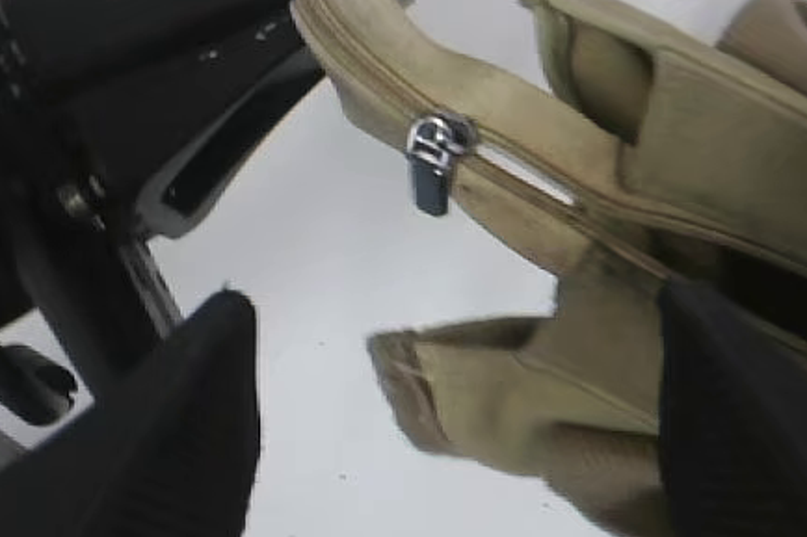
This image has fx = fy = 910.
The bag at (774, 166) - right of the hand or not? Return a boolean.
true
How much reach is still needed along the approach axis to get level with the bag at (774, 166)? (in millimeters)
35mm from the fingertips.
